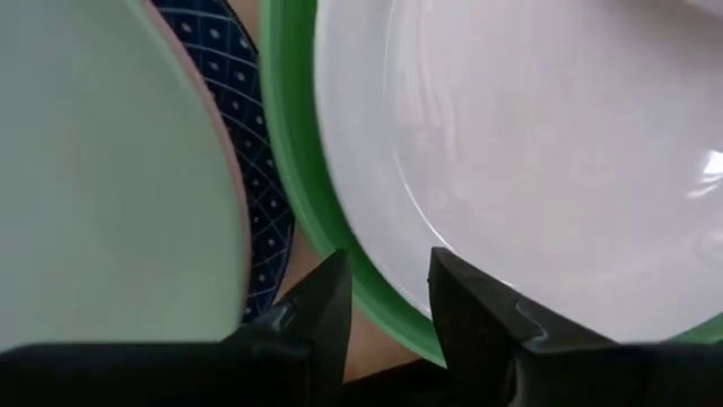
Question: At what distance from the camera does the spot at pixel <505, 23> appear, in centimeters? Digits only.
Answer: 14

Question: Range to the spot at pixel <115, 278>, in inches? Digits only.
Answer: 6

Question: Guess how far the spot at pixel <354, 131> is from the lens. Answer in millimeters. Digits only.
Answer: 119

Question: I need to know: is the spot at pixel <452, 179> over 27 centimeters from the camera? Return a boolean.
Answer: False

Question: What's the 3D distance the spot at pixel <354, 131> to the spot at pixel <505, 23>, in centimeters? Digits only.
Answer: 7

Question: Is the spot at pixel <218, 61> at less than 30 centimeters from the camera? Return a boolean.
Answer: True

